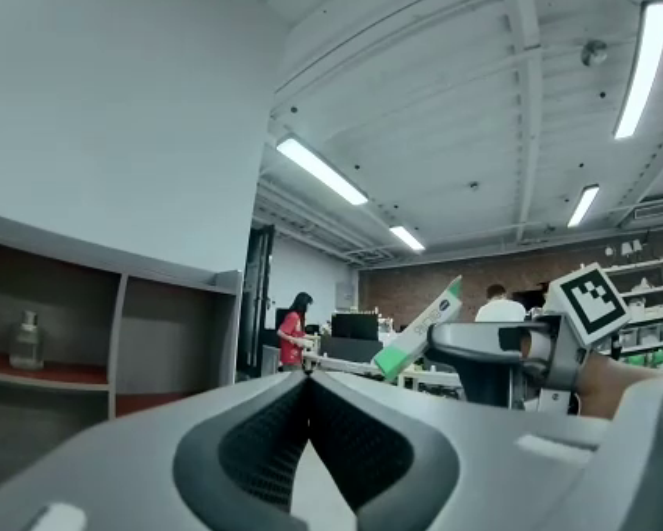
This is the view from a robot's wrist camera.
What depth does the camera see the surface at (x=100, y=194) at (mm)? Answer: 362
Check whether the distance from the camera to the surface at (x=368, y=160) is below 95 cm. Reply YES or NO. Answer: NO
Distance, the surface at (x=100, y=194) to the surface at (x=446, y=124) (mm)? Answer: 2364
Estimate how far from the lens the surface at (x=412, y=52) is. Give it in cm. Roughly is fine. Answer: 120
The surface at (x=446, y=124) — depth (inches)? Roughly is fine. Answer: 71
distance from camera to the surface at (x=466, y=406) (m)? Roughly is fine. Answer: 0.07
